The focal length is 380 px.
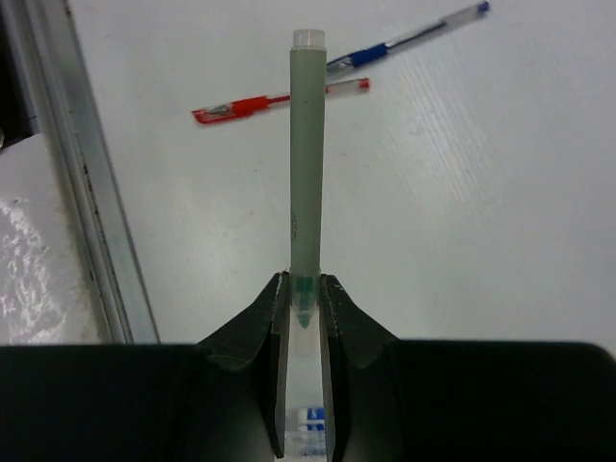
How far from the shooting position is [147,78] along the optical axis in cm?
33.4

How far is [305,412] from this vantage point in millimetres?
279

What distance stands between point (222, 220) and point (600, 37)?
318 millimetres

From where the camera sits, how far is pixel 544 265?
0.882 feet

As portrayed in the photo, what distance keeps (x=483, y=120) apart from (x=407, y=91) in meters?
0.062

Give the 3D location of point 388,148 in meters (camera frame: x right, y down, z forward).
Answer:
(0.062, -0.064, 0.295)

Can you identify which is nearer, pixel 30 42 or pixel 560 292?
pixel 560 292

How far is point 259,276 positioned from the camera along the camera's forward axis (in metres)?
0.299

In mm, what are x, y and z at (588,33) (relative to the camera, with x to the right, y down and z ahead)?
(209, -147, 282)

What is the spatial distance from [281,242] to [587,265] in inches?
8.66

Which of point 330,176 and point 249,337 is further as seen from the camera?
point 330,176

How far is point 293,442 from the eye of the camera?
0.850 feet

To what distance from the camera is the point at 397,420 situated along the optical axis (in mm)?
35

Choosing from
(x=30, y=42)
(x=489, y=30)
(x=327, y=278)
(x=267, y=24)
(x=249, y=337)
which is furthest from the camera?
(x=30, y=42)

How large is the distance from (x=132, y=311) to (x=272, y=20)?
0.273 metres

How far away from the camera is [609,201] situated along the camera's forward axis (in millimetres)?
267

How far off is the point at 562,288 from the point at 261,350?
26.8 centimetres

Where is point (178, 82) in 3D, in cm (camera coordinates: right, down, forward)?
(-11.3, -13.0, 32.8)

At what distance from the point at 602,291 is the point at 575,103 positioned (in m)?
0.137

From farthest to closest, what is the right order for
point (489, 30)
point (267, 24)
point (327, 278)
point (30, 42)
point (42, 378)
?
point (30, 42), point (267, 24), point (489, 30), point (327, 278), point (42, 378)

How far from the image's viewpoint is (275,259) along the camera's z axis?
298mm

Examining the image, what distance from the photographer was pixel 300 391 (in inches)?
11.20

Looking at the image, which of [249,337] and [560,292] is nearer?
[249,337]
